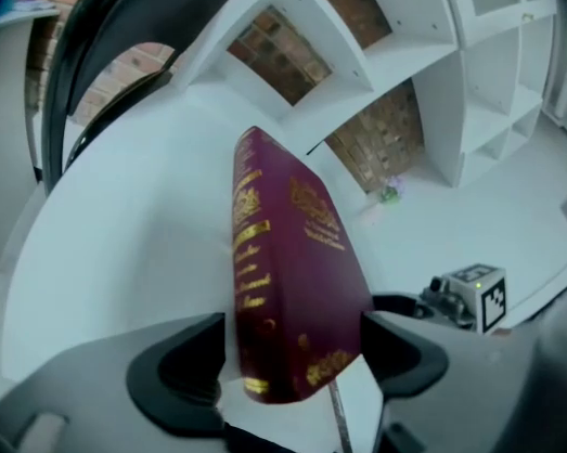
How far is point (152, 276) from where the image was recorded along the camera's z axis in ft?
0.287

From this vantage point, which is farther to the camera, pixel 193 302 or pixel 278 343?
pixel 193 302

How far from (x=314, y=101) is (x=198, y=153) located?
354mm

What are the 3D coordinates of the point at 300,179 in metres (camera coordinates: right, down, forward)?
(0.022, -0.060, 0.203)

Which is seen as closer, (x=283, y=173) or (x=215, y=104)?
(x=283, y=173)

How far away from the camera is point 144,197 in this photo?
107mm

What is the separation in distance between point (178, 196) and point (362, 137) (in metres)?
0.778

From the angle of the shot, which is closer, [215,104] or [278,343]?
[278,343]

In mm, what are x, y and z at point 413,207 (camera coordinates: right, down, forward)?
(671, -107, 709)

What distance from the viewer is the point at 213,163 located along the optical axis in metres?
0.182

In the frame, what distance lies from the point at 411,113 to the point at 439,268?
0.743 metres

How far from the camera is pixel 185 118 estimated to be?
0.182m

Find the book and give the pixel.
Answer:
[283, 279]

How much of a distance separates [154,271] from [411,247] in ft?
3.107

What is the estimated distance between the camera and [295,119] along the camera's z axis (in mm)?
398

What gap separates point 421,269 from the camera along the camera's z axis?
64.4 centimetres

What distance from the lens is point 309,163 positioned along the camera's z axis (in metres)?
0.565

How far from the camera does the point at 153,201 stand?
11.1 centimetres
